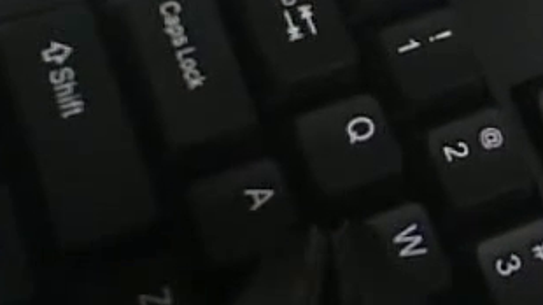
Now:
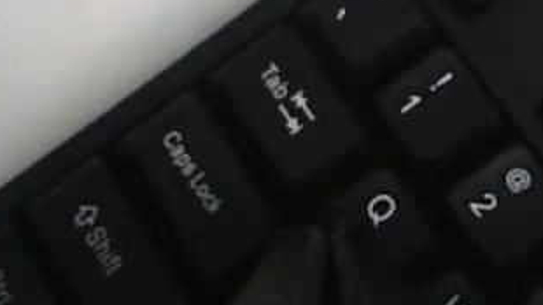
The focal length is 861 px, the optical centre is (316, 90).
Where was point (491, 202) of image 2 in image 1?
[463, 151]
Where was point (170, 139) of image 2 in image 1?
[168, 7]
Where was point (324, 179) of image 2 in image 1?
[312, 89]
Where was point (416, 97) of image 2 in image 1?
[414, 41]
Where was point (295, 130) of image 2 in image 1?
[294, 37]
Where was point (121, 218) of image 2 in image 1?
[94, 65]
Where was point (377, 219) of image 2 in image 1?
[355, 138]
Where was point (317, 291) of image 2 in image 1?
on the gripper
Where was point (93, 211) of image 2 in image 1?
[66, 51]
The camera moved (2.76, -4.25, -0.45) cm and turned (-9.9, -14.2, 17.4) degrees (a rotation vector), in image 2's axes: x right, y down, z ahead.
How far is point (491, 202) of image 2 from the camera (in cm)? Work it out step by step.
In image 1: (463, 151)
Lens distortion: small
With the camera's turn undone = (463, 151) rotated by (9.9, 14.2, -17.4) degrees = (686, -83)
Shift in y = -83 - 202 = -285 px
Pixels from centre = -83 - 90 = -173 px
Depth = (focal length · move down - pixels from centre · move ahead) / shift = (861 · (-4.25) - (-173) · (-0.45)) / (-285) = (-3659.25 - 77.85) / (-285) = -3737.1 / (-285) = 13.1 cm
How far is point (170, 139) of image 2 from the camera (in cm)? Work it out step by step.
In image 1: (168, 7)
Lens distortion: small
With the camera's turn undone = (168, 7) rotated by (9.9, 14.2, -17.4) degrees = (338, -126)
Shift in y = -126 - 139 = -265 px
Pixels from centre = -126 - 90 = -216 px
Depth = (focal length · move down - pixels from centre · move ahead) / shift = (861 · (-4.25) - (-216) · (-0.45)) / (-265) = (-3659.25 - 97.2) / (-265) = -3756.45 / (-265) = 14.2 cm
